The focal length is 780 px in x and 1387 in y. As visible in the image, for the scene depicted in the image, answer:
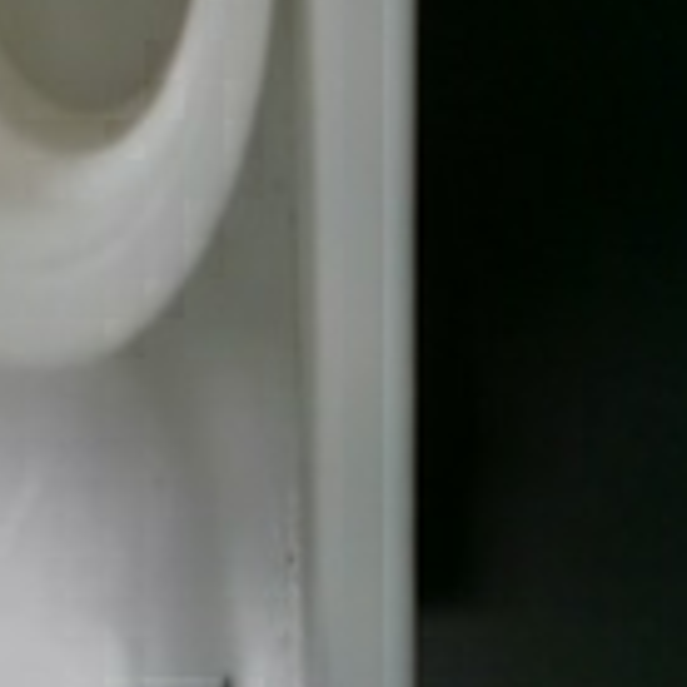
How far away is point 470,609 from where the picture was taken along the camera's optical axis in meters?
0.09

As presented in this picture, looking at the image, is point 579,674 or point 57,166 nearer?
point 57,166

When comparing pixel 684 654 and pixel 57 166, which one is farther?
pixel 684 654

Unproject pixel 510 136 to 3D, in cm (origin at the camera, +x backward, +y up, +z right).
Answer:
(-8.5, 1.2, 1.7)

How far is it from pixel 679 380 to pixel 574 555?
0.02 metres

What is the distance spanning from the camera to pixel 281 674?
0.08 meters

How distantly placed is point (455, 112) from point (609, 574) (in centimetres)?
3.7

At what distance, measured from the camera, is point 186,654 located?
0.249 ft

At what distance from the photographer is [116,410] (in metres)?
0.08

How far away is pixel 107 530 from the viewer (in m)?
0.08

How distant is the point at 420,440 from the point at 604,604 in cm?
2.6

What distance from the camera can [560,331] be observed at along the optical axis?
3.52 inches

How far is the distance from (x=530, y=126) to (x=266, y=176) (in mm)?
28

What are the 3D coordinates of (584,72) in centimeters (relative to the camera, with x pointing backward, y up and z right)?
(-8.4, 1.6, 2.5)

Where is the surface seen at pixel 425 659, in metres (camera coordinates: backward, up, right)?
(-0.093, -0.021, 0.010)

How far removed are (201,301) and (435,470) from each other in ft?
0.10

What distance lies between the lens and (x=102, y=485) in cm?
8.4

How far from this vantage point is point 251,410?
85 millimetres

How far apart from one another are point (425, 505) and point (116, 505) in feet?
0.11

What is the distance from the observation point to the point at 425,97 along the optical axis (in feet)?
0.27
